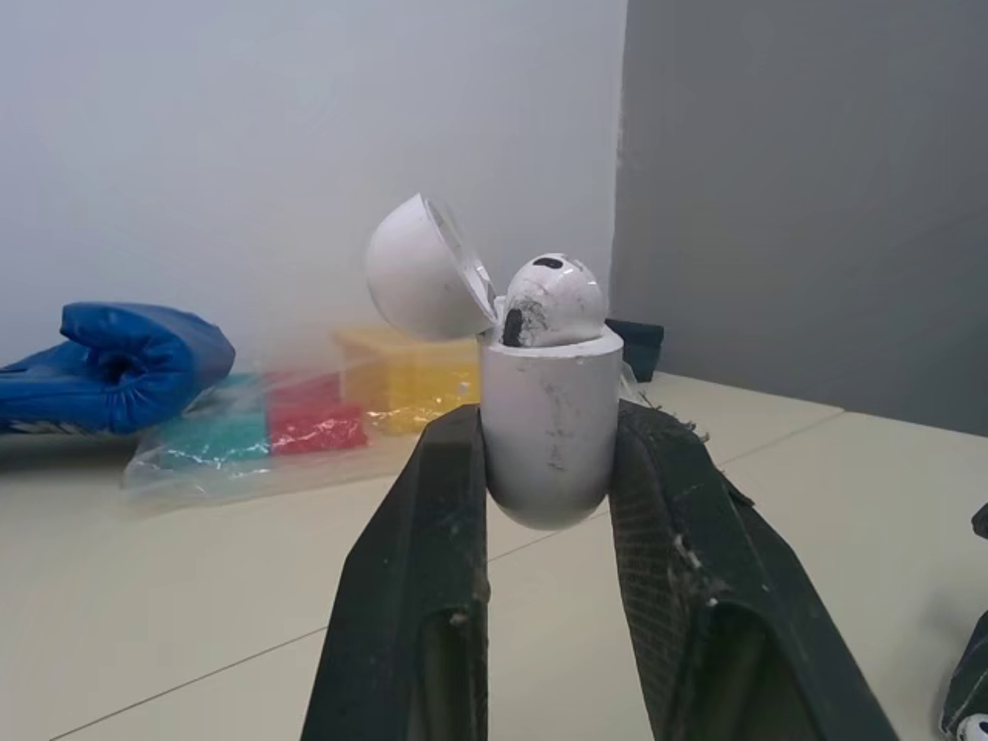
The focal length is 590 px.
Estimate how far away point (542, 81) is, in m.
0.823
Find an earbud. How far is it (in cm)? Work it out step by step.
Pixel: (553, 301)
Edge pixels: (505, 300), (604, 300)
Apparent size = 604 - 505 = 99 px
Physical size ≈ 1.4 cm
Depth = focal length × physical size / apparent size = 590 × 1.4 / 99 = 8.3 cm
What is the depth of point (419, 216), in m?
0.078
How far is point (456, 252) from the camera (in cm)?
7.9
